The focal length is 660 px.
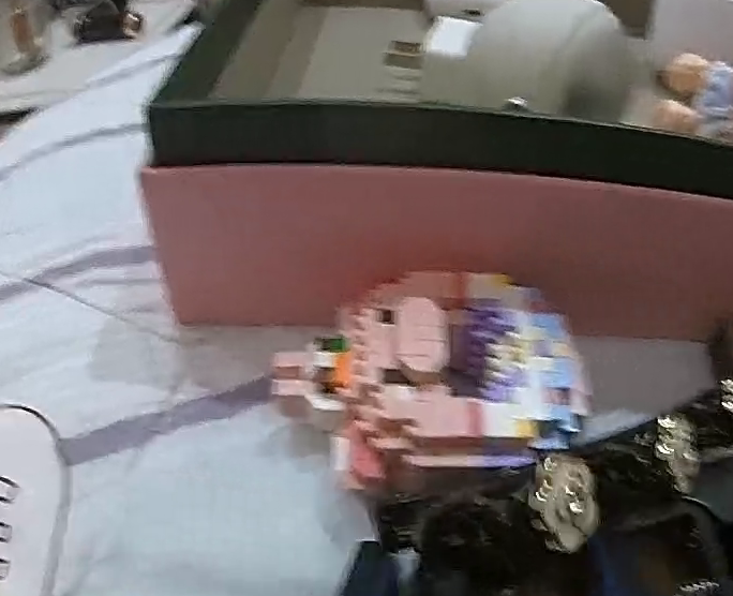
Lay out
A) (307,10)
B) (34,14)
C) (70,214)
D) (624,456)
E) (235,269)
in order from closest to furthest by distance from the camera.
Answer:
(624,456) < (235,269) < (70,214) < (307,10) < (34,14)

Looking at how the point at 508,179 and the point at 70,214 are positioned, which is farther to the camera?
the point at 70,214

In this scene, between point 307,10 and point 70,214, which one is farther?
point 307,10

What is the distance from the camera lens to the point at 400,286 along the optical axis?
145 millimetres

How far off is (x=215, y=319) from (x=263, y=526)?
0.057 m

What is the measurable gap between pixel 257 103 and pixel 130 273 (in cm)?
7.2

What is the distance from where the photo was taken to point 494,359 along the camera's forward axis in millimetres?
130

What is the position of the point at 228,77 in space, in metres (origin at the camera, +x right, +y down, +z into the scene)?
(-0.042, -0.065, 0.184)

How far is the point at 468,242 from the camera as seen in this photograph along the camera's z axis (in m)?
0.145

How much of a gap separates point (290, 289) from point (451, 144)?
0.051m

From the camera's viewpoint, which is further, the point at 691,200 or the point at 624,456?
the point at 691,200

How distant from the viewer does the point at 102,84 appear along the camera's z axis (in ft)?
0.867

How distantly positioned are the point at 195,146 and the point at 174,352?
5.1cm

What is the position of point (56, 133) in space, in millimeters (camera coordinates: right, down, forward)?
(-122, -66, 233)

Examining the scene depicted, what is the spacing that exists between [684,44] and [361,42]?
0.461 feet

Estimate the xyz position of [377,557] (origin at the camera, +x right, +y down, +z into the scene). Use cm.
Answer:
(0.1, 4.4, 10.6)

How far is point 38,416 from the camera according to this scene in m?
0.140

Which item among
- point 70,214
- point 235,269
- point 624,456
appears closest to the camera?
point 624,456

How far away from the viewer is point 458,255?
0.147m

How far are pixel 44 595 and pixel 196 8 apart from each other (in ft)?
3.934

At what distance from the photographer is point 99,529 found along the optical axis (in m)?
0.122

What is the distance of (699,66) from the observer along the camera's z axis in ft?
0.693

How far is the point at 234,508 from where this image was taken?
126 mm
